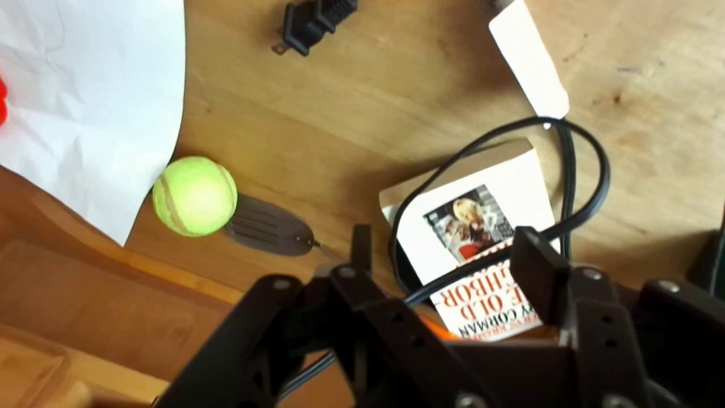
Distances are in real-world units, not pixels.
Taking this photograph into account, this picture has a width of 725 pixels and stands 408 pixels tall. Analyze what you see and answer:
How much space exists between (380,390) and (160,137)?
320 millimetres

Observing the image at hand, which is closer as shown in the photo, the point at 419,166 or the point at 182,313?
the point at 419,166

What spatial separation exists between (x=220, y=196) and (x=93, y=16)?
0.142m

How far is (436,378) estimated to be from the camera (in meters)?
0.074

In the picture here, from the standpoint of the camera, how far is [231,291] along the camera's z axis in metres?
0.482

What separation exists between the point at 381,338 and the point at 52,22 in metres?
0.328

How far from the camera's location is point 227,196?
0.323 metres

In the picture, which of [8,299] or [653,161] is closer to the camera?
[653,161]

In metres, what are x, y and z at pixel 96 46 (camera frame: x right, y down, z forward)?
(-0.187, -0.110, 0.289)

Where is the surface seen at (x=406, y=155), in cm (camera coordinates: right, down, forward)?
(3.0, -3.6, 29.9)

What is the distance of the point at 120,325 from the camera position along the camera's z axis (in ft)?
1.518

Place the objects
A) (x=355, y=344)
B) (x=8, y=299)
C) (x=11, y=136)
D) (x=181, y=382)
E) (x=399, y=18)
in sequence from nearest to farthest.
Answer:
1. (x=181, y=382)
2. (x=355, y=344)
3. (x=399, y=18)
4. (x=11, y=136)
5. (x=8, y=299)

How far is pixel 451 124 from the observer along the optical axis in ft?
0.895

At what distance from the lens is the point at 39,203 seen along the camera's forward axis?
0.435 meters

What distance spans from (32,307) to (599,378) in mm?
560

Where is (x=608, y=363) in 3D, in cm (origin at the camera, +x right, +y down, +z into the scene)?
(4.6, 3.0, 7.9)

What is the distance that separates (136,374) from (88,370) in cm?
3.4

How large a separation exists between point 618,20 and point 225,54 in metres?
0.229

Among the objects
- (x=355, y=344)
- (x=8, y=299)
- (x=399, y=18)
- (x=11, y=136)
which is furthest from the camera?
(x=8, y=299)

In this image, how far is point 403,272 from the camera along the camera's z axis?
1.190ft

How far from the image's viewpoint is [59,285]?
0.472 m

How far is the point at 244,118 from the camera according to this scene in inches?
12.25

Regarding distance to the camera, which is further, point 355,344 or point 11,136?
point 11,136
